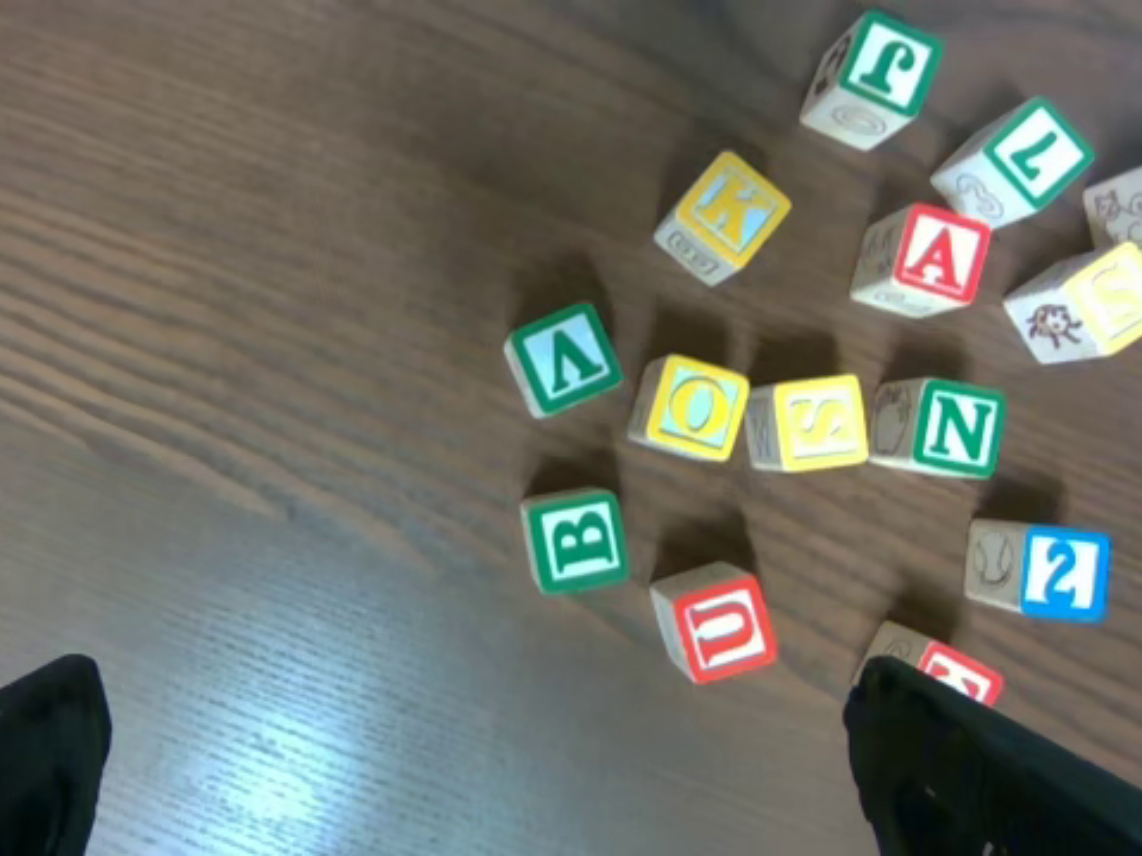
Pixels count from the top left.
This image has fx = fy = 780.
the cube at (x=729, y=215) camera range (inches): 10.3
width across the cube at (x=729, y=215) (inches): 1.5
